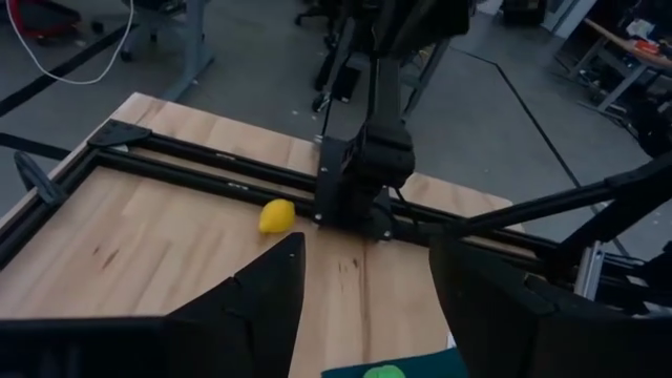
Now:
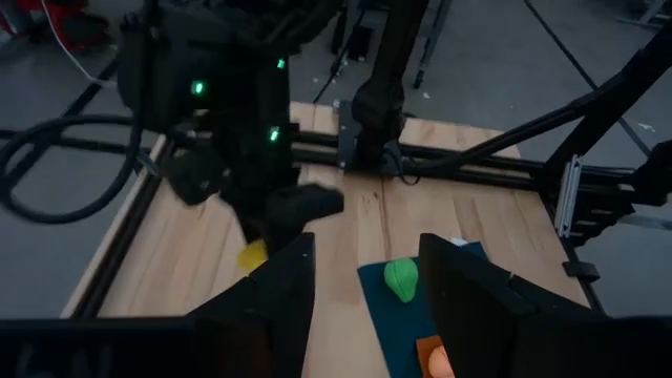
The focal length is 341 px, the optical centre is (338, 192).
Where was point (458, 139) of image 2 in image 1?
[454, 200]
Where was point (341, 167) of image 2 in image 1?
[316, 220]
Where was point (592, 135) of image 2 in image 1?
[623, 222]
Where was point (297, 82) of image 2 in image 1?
[275, 112]
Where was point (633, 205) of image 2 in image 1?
[646, 304]
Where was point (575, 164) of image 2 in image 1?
[598, 251]
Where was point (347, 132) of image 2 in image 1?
[327, 176]
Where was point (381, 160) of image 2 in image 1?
[366, 216]
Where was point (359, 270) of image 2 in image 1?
[325, 373]
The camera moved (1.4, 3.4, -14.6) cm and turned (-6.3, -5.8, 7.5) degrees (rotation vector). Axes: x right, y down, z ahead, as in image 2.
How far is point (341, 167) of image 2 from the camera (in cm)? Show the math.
Match in image 1: (316, 220)
Lens distortion: small
With the camera's turn undone = (316, 220) rotated by (6.3, 5.8, -7.5) degrees = (352, 183)
Shift in y = 183 - 167 = 16 px
Pixels from centre = 183 - 192 = -9 px
Depth = (focal length * move down - pixels from centre * move ahead) / shift = (341 * 3.4 - (-9) * (-14.6)) / 16 = (1159.4 - 131.4) / 16 = 1028 / 16 = 64.2 cm
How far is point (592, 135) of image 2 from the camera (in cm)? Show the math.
Match in image 1: (623, 222)
Lens distortion: small
With the camera's turn undone = (623, 222) rotated by (6.3, 5.8, -7.5) degrees = (687, 142)
Shift in x = 687 - 592 = 95 px
Pixels from centre = 687 - 338 = 349 px
Depth = (focal length * move right - pixels from centre * move ahead) / shift = (341 * 1.4 - 349 * (-14.6)) / 95 = (477.4 - (-5095.4)) / 95 = 5572.8 / 95 = 58.7 cm
